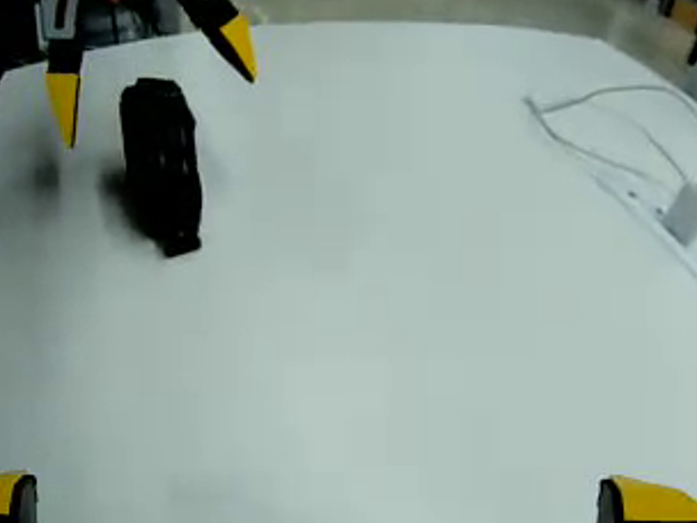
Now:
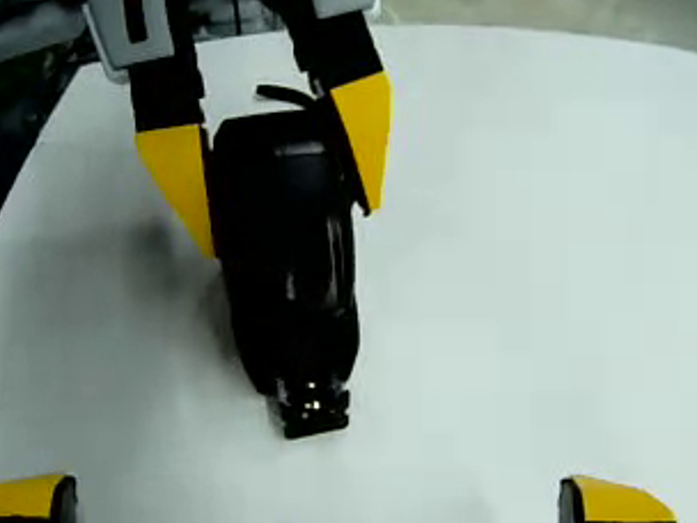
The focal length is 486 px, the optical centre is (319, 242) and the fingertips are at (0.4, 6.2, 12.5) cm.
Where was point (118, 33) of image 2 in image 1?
[50, 24]
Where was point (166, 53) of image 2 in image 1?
[70, 37]
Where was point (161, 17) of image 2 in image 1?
[72, 17]
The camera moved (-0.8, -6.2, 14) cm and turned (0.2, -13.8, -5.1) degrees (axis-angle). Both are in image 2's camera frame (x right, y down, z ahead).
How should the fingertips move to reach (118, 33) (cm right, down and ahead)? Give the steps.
In image 1: (50, 24)
Lens distortion: too large to triangulate
Depth by eye ≈ 14.0 cm
Right of the camera ≈ -6.6 cm
Down from the camera ≈ -6.9 cm
Offset = (right, down, depth) − fingertips = (-6.6, -6.9, 14.0) − (0.4, 6.2, 12.5) = (-7.0, -13.1, 1.5) cm
Would closing now pinch that exact spot? no
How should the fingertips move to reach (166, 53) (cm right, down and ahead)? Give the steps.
In image 1: (70, 37)
Lens distortion: too large to triangulate
Depth by eye ≈ 14.4 cm
Right of the camera ≈ -5.0 cm
Down from the camera ≈ -6.1 cm
Offset = (right, down, depth) − fingertips = (-5.0, -6.1, 14.4) − (0.4, 6.2, 12.5) = (-5.4, -12.3, 1.9) cm
Would closing now pinch that exact spot? no
